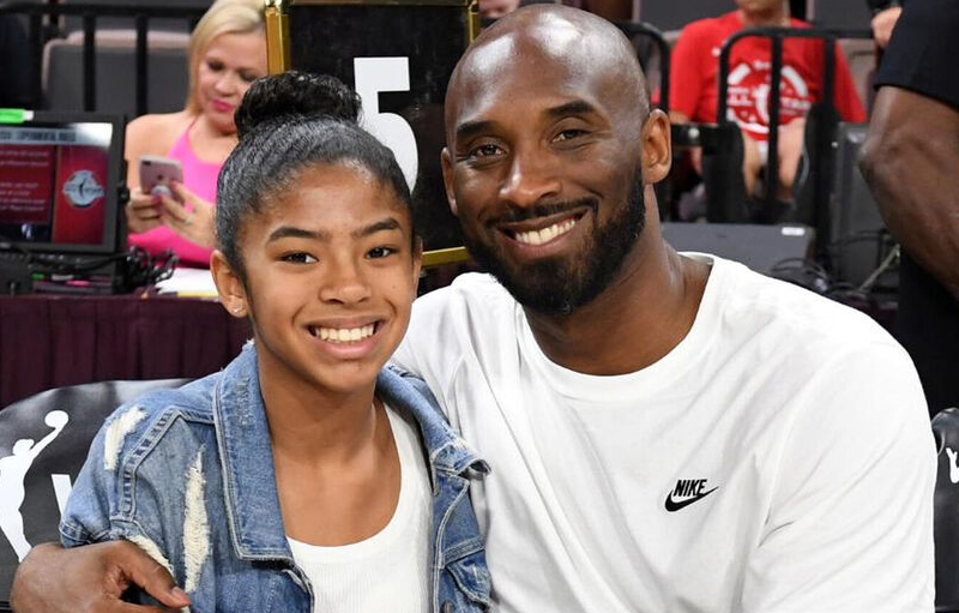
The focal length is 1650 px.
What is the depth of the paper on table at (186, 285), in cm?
477.0
